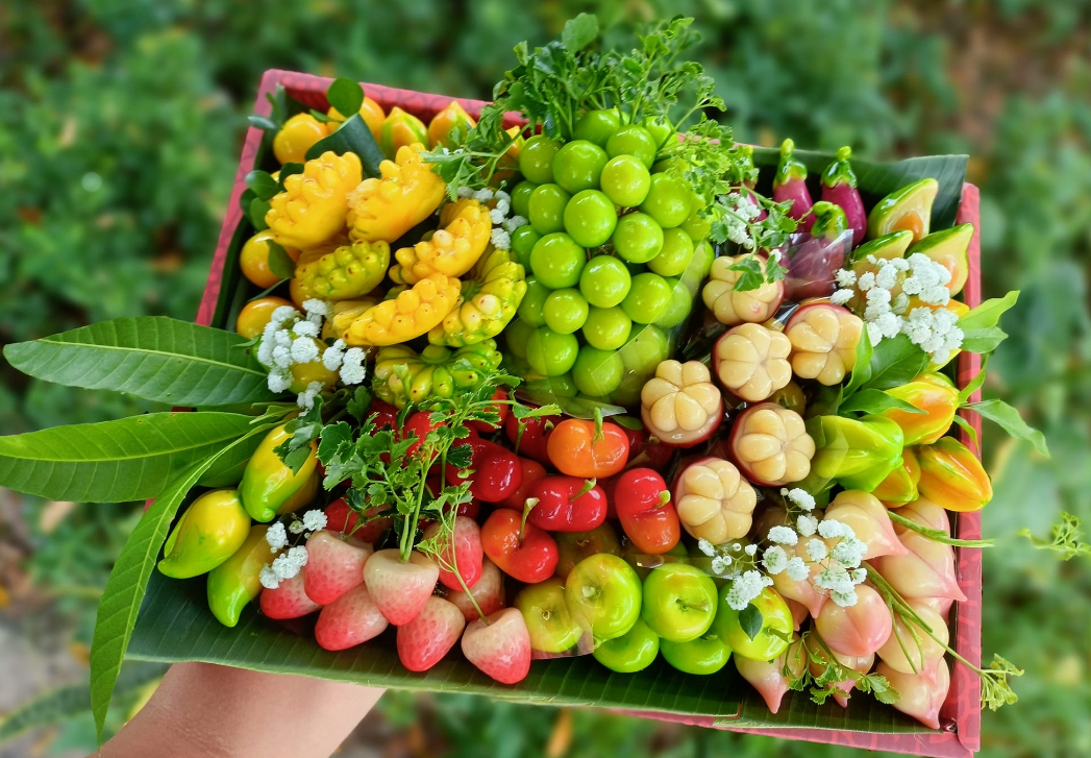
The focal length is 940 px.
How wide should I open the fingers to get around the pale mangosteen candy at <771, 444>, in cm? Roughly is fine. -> 3 cm wide.
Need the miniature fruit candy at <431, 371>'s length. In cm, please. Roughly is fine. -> About 5 cm.
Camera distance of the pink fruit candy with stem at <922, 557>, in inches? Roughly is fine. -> 14 in, roughly.
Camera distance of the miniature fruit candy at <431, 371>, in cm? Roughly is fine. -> Around 35 cm.
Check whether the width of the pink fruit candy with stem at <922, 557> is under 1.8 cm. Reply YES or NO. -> NO
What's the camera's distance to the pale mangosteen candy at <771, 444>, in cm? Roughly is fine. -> Approximately 35 cm.
